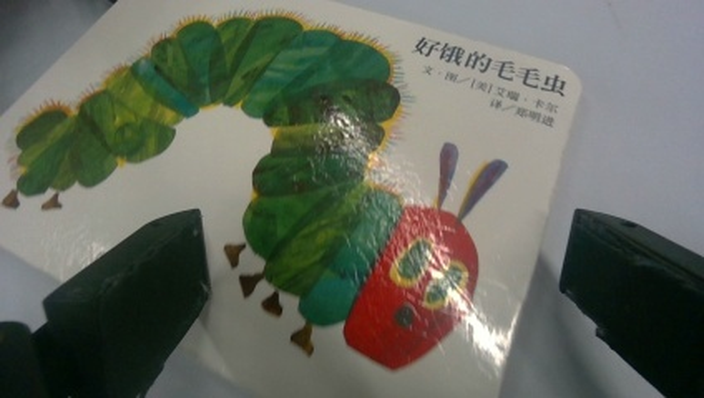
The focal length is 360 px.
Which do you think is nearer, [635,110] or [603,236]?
[603,236]

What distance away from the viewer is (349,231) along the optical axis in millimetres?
100

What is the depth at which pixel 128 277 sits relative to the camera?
0.061 metres

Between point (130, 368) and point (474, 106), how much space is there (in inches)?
4.32

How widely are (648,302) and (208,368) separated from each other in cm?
10.3

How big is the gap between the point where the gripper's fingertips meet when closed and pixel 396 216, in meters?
0.012

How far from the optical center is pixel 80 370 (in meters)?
0.055

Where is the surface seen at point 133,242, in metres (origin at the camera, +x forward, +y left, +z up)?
(0.071, 0.043, -0.009)

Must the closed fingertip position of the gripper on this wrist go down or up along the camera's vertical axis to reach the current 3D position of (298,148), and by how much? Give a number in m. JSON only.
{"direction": "up", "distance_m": 0.022}

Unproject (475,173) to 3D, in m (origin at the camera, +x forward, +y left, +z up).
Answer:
(0.105, -0.036, 0.007)

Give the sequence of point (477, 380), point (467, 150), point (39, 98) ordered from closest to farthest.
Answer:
point (477, 380), point (467, 150), point (39, 98)

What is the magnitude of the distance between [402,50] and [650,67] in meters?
0.089

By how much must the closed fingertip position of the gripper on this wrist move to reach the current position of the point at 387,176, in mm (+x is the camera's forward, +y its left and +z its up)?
(-6, -2, 13)

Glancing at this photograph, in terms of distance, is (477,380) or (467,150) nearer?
(477,380)

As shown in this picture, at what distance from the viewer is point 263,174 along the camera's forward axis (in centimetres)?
10.9

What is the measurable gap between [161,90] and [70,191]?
4.4 centimetres

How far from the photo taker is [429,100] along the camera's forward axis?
11.6 centimetres

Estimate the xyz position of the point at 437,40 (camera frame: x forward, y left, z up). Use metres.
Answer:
(0.126, -0.030, 0.055)

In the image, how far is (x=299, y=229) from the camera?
0.101 metres

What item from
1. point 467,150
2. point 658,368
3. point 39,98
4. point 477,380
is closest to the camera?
point 658,368

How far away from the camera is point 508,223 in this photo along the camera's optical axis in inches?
3.89

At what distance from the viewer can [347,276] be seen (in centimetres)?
9.5

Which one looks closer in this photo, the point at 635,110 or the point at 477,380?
the point at 477,380

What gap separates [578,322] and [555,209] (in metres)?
0.033

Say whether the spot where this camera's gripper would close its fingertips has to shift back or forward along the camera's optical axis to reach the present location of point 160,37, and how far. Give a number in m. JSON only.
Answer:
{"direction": "forward", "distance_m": 0.024}

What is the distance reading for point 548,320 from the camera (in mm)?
97

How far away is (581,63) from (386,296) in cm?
11.4
